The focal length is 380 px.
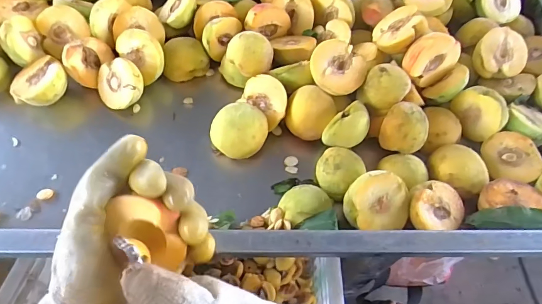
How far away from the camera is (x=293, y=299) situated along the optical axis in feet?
1.939

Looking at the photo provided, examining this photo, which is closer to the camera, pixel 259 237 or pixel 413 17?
pixel 259 237

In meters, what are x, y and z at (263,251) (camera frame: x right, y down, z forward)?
(-0.007, 0.088, 0.339)

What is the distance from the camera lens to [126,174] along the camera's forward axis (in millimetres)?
267

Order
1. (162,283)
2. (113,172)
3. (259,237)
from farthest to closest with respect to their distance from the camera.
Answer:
(259,237), (113,172), (162,283)

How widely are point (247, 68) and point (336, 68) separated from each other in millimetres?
105

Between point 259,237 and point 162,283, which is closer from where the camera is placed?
point 162,283

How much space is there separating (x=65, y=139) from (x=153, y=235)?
0.830 feet

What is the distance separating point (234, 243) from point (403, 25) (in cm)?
33.5

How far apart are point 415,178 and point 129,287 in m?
0.307

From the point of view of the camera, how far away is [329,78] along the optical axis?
433mm

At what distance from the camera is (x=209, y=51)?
0.496 m

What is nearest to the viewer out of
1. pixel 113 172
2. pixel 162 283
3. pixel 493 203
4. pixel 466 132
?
pixel 162 283

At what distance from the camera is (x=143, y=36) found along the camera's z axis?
470mm

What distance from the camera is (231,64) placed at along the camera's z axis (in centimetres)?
48.1

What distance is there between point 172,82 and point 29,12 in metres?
0.219

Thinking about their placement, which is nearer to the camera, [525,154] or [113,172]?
[113,172]

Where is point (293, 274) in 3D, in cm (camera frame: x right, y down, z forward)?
(3.7, 19.9, 62.1)

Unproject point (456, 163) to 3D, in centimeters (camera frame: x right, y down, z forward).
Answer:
(20.1, 1.3, 41.7)

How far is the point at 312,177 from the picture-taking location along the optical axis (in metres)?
0.434

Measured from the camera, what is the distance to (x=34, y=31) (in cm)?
49.0

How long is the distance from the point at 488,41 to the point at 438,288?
1.707ft

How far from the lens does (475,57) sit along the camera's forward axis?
49.9 cm
